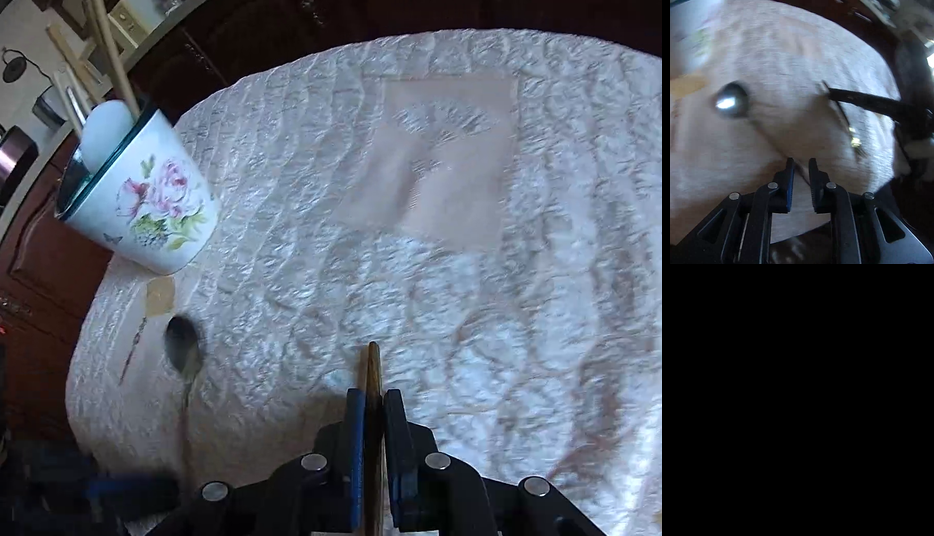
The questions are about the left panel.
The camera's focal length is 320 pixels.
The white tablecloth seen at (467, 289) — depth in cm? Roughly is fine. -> About 13 cm.
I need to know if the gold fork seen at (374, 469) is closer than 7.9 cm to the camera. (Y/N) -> N.
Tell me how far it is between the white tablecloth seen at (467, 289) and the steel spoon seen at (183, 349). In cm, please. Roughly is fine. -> About 18 cm.
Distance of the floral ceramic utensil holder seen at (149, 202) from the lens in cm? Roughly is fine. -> About 20 cm.
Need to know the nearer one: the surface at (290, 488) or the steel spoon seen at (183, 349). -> The surface at (290, 488).
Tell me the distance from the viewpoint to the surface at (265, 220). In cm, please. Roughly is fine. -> About 23 cm.
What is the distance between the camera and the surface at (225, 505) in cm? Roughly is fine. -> About 6 cm.
